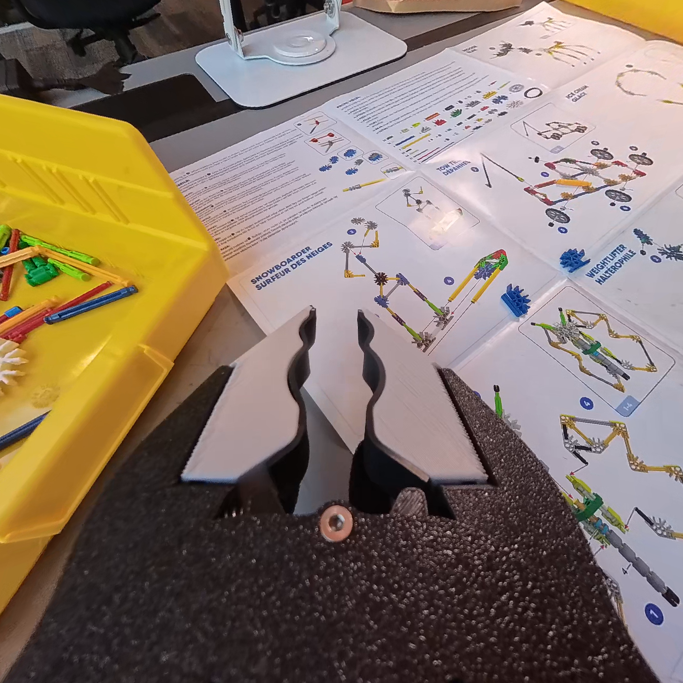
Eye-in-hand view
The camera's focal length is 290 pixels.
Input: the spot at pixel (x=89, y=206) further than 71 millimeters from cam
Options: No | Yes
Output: Yes
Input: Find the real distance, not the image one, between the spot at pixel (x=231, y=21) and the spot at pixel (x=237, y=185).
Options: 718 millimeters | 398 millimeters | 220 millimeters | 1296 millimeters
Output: 220 millimeters
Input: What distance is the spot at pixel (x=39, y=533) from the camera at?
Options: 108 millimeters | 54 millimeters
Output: 108 millimeters
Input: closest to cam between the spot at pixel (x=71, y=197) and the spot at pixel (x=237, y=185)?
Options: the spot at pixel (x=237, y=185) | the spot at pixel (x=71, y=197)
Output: the spot at pixel (x=71, y=197)
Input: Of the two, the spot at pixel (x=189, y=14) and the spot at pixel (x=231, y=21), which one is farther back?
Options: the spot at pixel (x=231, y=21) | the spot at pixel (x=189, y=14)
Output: the spot at pixel (x=189, y=14)
